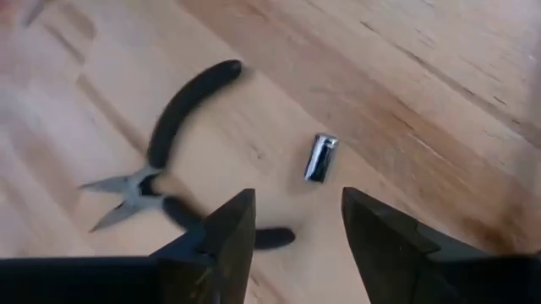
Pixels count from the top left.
Query: How long is the small metal socket, as best you can tell?
Result: 2.2 cm
Query: How far into the scene is the small metal socket, counting from the camera?
Result: 12.5 cm
